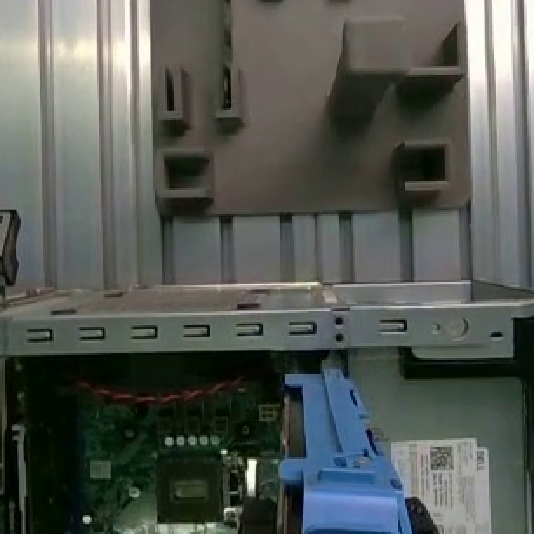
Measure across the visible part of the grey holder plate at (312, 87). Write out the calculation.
Physical span ≈ 20.0 cm
Edge pixels: (152, 52), (463, 39)
Span in the image = √((463 − 152)² + (52 − 39)²) = 311 px
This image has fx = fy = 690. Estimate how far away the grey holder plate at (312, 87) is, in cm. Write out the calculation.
Distance from the camera = focal length × physical span / span in the image = 690 × 20.0 / 311 = 44.4 cm
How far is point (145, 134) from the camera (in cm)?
45.8
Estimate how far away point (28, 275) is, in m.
0.46
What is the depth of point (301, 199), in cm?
45.1
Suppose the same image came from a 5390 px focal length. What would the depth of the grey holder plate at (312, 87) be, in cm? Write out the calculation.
Distance from the camera = focal length × physical span / span in the image = 5390 × 20.0 / 311 = 346.6 cm
